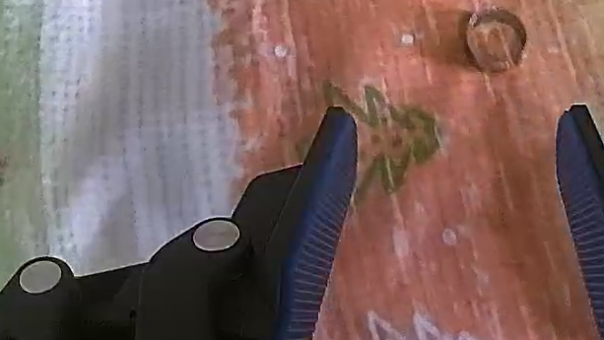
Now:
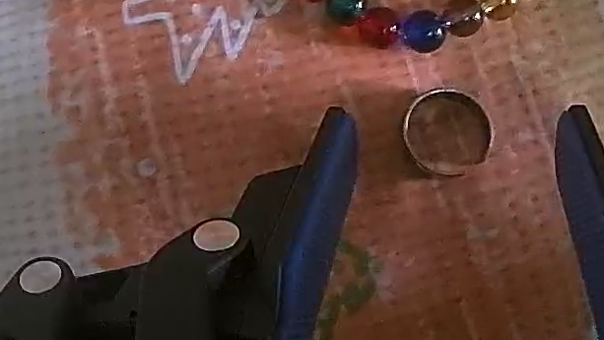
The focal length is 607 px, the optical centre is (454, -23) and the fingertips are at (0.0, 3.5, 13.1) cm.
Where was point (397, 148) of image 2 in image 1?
[460, 49]
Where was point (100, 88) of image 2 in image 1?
out of view
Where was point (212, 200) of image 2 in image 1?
[326, 76]
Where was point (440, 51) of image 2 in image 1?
out of view
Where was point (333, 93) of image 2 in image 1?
[417, 12]
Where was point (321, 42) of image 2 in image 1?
out of view
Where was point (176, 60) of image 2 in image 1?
out of view
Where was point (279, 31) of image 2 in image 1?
out of view
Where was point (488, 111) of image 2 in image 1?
[526, 29]
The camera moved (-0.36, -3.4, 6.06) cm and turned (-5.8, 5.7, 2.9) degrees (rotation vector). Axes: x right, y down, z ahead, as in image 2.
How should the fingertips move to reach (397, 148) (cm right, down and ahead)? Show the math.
Match in image 1: (460, 49)
Lens distortion: small
With the camera's turn undone = (460, 49) rotated by (5.8, -5.7, -2.9) degrees = (402, -12)
Parallax in y = -12 − 148 = -160 px
Pixels from centre = -12 − (-23) = 11 px
Depth = (focal length × move down − pixels from centre × move ahead) ÷ parallax = (607 × (-3.4) − 11 × 6.06) ÷ (-160) = (-2063.8 − 66.66) ÷ (-160) = -2130.46 ÷ (-160) = 13.3 cm
Right of the camera = (x − centre x) × depth ÷ focal length = (397 − 454) × 13.3 ÷ 607 = -1.2 cm
Down from the camera = (y − centre y) × depth ÷ focal length = (148 − (-23)) × 13.3 ÷ 607 = 3.7 cm
From the fingertips = (right, down, depth) − fingertips = (-1.2, 3.7, 13.3) − (0.0, 3.5, 13.1) = (-1.2, 0.2, 0.2) cm
If I closed now, would that point be between the fingertips? yes
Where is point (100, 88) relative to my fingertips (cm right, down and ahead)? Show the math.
Match in image 1: out of view, so can't triangulate
Depth by eye ≈ 11.9 cm
Right of the camera ≈ -8.0 cm
Down from the camera ≈ 2.5 cm
From the fingertips = (right, down, depth) − fingertips = (-8.0, 2.5, 11.9) − (0.0, 3.5, 13.1) = (-8.0, -1.0, -1.2) cm
If I closed now, would that point be between the fingertips? no
